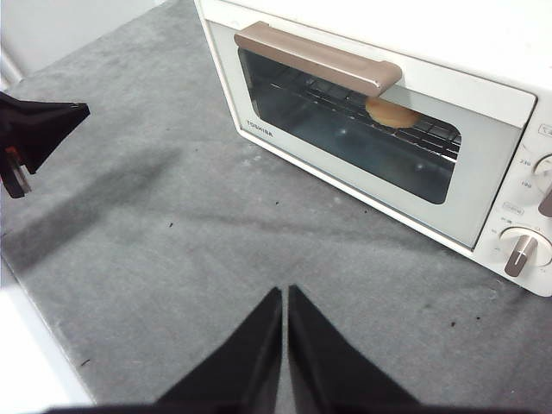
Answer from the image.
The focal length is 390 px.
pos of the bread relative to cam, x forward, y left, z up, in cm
(30.9, -8.2, 7.4)
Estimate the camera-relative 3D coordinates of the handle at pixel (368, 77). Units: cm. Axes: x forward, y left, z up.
(25.1, -5.5, 8.3)
